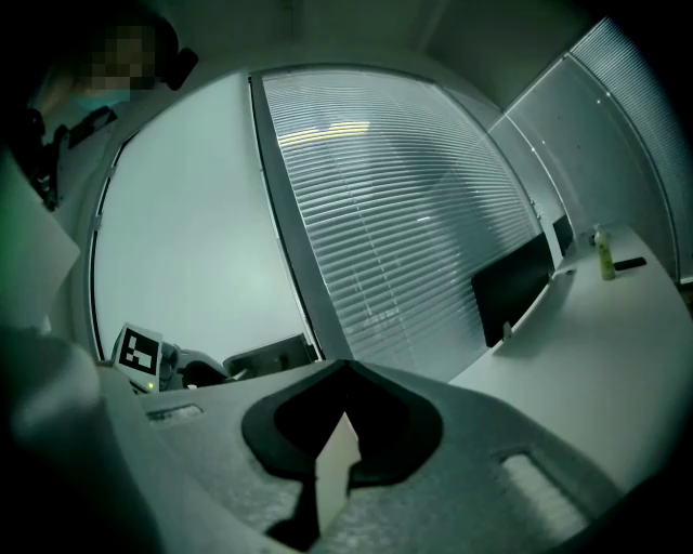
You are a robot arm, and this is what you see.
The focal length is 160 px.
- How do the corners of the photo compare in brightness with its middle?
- The corners are much darker than the middle.
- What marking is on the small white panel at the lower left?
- A black-and-white square marker pattern
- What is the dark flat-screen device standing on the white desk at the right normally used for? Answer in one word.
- Display
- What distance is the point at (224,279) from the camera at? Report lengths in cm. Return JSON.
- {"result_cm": 32.5}
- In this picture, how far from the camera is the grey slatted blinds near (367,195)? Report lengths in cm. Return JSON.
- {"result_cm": 41.2}
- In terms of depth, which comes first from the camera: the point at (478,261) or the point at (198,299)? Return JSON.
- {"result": "point at (198,299)"}
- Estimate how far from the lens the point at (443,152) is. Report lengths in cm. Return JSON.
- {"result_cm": 50.8}
